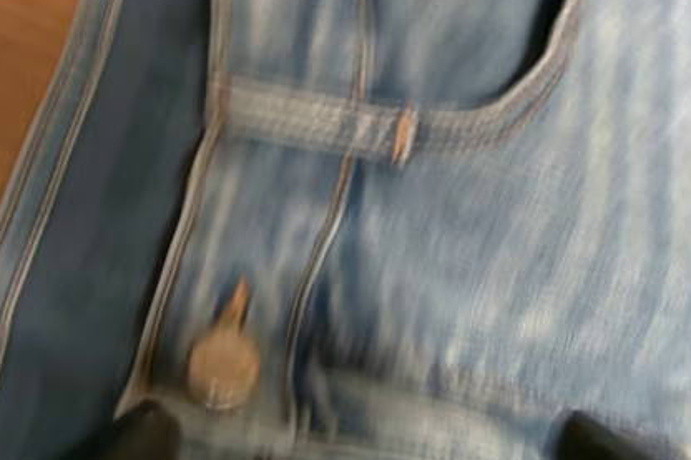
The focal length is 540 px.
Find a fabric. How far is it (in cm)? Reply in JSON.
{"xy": [529, 161], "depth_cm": 17.5}
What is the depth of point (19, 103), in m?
0.13
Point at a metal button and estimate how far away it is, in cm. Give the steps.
Position in the image: (223, 359)
Edge pixels: (195, 344), (254, 344)
Span in pixels = 254 − 195 = 59 px
True span ≈ 1.6 cm
Depth = focal length × true span ÷ span in pixels = 540 × 1.6 ÷ 59 = 14.6 cm
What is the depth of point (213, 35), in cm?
14.4
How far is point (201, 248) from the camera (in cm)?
14.7
